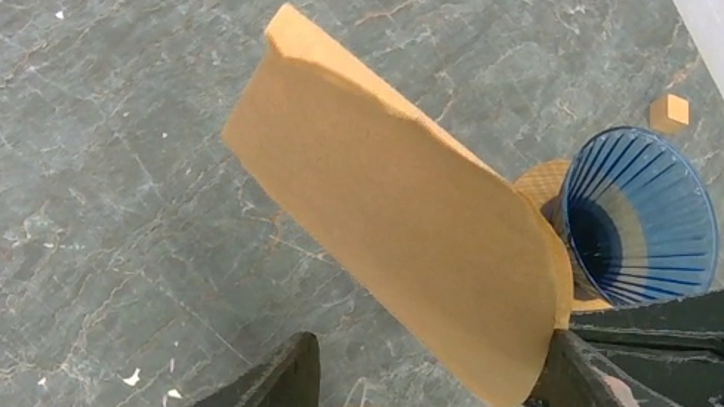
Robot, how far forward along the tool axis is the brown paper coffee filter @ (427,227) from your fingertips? 1.9 cm
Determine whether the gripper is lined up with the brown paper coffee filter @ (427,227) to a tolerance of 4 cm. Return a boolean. True
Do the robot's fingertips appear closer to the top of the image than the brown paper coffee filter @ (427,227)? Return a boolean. False
